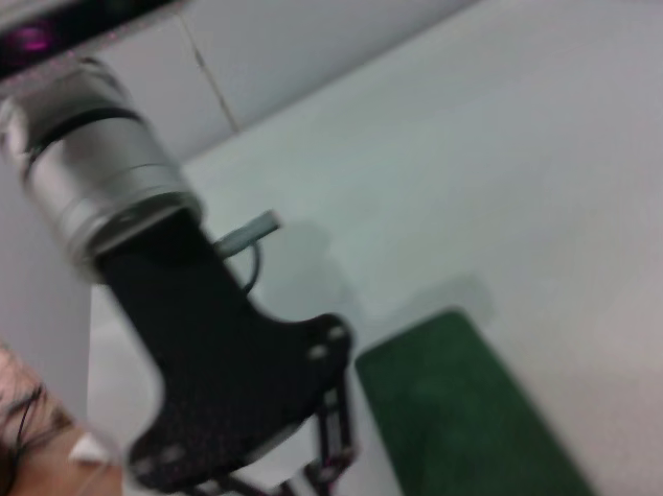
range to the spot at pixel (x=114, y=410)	43.2 centimeters
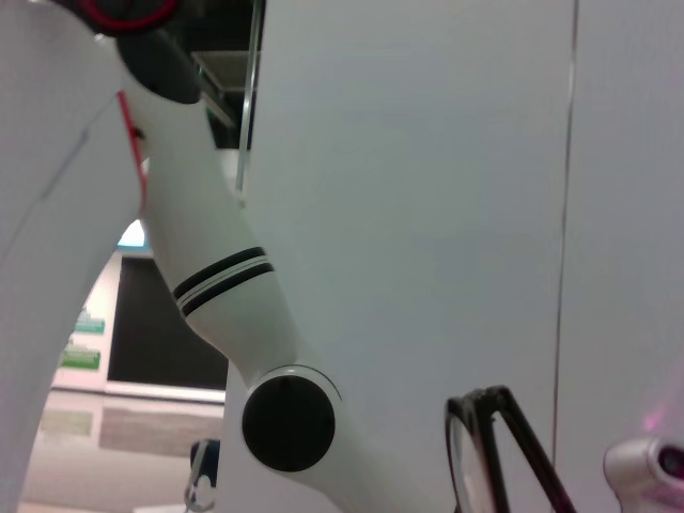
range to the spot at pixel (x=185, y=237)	43.8 centimeters
